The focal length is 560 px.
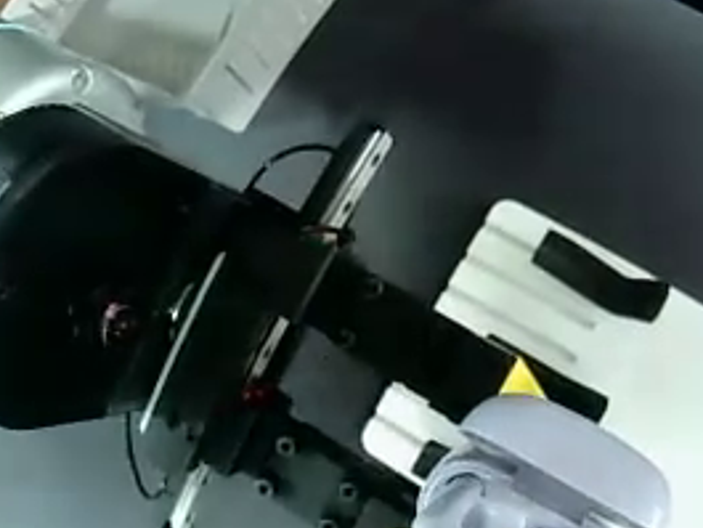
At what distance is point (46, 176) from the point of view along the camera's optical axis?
0.299ft

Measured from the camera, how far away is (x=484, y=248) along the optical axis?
0.976 feet

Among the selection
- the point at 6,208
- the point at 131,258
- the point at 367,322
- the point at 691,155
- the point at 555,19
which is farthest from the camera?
the point at 555,19

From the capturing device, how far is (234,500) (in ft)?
1.074

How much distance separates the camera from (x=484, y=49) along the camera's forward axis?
13.24 inches

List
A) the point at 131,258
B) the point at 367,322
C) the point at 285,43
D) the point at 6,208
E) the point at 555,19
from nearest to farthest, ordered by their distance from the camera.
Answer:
the point at 6,208 → the point at 131,258 → the point at 367,322 → the point at 555,19 → the point at 285,43

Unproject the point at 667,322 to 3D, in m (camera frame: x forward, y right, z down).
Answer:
(0.255, 0.161, 0.027)

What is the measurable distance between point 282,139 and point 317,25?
0.307 feet

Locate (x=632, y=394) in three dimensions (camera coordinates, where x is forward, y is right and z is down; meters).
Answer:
(0.254, 0.141, 0.065)

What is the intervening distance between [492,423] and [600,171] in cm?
23.8

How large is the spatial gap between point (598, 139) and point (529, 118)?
4.3 centimetres

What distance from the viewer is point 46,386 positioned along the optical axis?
0.108 metres

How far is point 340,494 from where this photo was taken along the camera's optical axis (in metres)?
0.134

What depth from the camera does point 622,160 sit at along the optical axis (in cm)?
29.0

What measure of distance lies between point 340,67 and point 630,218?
212mm

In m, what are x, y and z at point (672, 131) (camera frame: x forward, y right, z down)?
(0.284, 0.181, -0.084)

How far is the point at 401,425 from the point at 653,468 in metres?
0.208

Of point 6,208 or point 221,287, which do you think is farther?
point 221,287

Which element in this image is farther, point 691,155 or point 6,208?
point 691,155

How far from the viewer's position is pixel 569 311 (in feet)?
0.902

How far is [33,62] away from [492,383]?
7.69 inches

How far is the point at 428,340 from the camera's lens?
0.438ft

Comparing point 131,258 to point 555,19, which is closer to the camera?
point 131,258
